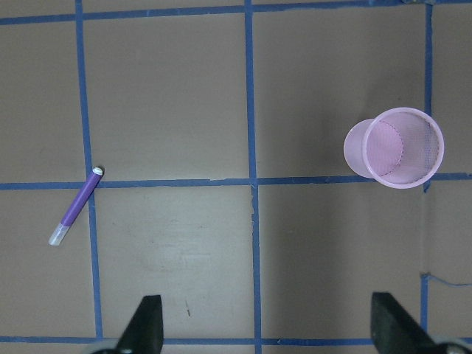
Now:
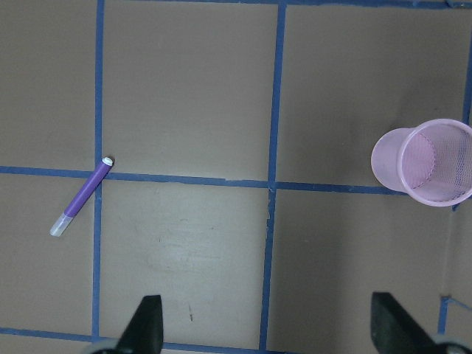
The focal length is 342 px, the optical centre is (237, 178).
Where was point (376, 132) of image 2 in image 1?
[346, 124]
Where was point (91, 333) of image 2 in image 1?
[95, 335]
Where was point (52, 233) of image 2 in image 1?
[51, 243]
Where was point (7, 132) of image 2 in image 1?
[2, 151]
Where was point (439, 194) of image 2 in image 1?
[406, 177]
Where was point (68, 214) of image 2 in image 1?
[64, 223]
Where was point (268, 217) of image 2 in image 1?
[253, 212]
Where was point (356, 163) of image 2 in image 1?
[330, 155]
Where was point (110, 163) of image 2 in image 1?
[100, 172]
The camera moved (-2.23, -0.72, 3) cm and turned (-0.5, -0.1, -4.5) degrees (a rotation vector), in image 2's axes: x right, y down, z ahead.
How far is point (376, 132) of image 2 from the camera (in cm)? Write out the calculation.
In image 1: (346, 124)
Lens distortion: small
Without the rotation = (346, 124) rotated by (0.5, 0.1, 4.5) degrees = (351, 130)
Shift in x = 351 - 376 = -25 px
Pixels from centre = 351 - 237 = 114 px
Depth = (focal length × move right - pixels from centre × move ahead) / shift = (342 × (-2.23) - 114 × 3) / (-25) = (-762.66 - 342) / (-25) = -1104.66 / (-25) = 44.2 cm
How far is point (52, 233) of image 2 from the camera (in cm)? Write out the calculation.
In image 1: (51, 243)
Lens distortion: small
Without the rotation = (51, 243) rotated by (0.5, 0.1, 4.5) degrees = (48, 225)
Shift in y = 225 - 233 = -8 px, too small to triangulate
Depth by eye ≈ 47.4 cm
